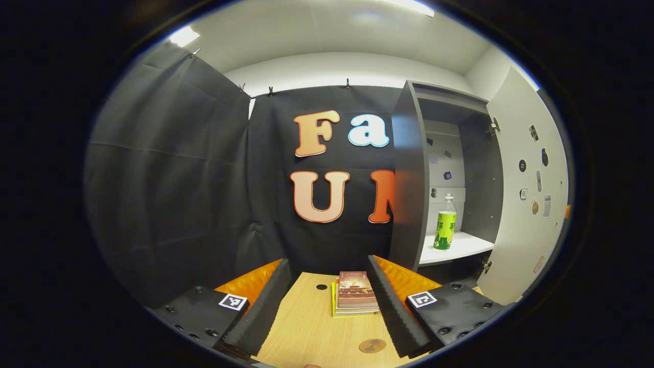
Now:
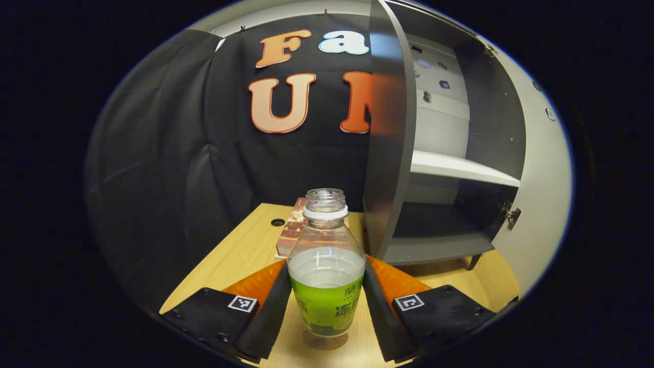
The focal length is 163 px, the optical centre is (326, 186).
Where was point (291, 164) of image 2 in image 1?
[329, 245]
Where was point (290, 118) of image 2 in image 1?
[329, 211]
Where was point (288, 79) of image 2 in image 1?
[326, 176]
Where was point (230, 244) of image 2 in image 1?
[288, 306]
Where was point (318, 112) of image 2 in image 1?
[351, 207]
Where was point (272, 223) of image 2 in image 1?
[317, 287]
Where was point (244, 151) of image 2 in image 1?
[288, 232]
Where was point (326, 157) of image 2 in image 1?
[357, 240]
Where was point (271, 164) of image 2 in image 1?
[311, 244]
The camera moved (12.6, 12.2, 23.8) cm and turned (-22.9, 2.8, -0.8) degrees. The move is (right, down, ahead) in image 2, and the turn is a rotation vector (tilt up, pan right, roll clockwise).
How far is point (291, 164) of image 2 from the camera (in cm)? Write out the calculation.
In image 1: (329, 245)
Lens distortion: too large to triangulate
Estimated depth: about 71.5 cm
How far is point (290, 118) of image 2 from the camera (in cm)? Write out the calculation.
In image 1: (329, 211)
Lens distortion: too large to triangulate
Estimated depth: about 62.5 cm
